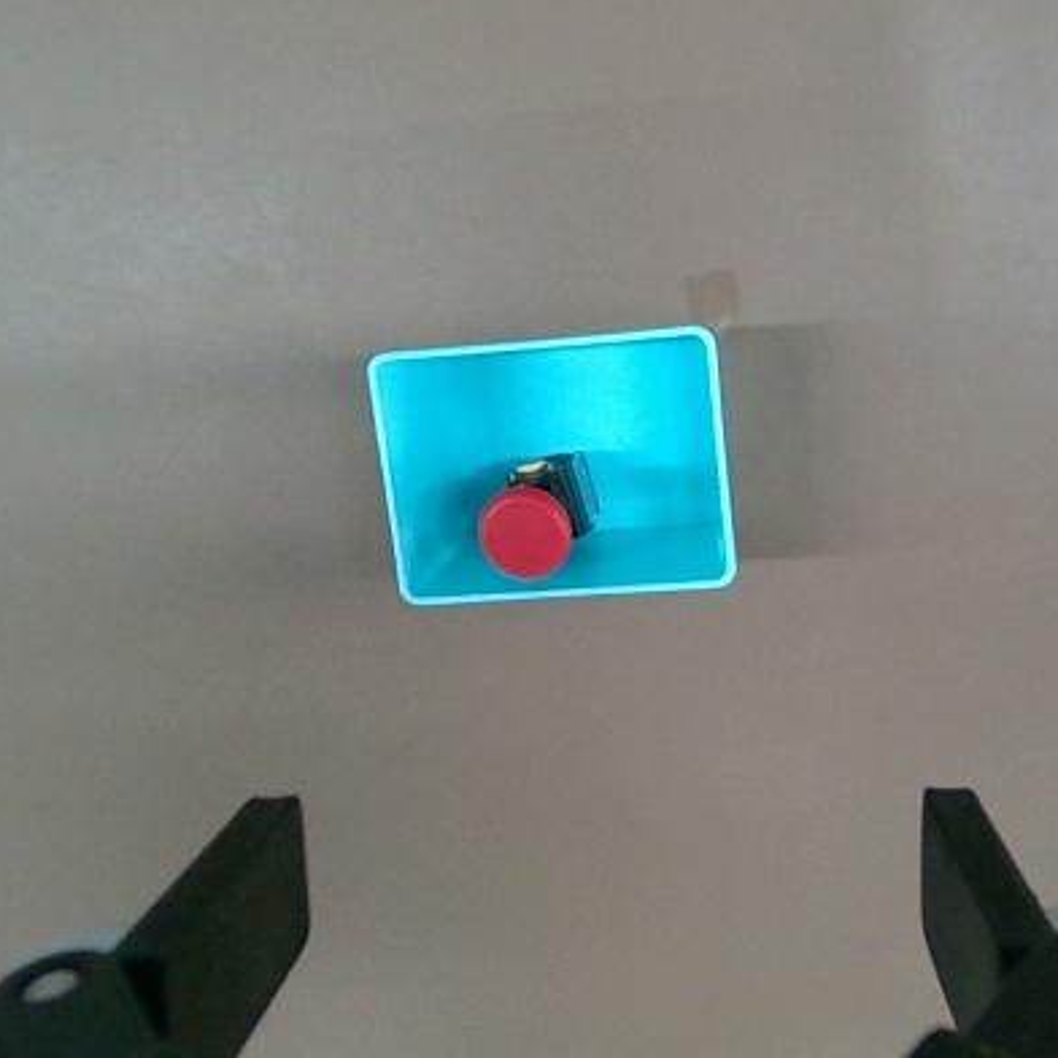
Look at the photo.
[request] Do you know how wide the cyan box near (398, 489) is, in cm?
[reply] 15.8
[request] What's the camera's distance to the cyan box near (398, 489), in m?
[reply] 0.444
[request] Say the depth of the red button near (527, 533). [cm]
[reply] 43.2
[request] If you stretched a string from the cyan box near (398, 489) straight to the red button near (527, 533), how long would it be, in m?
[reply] 0.061
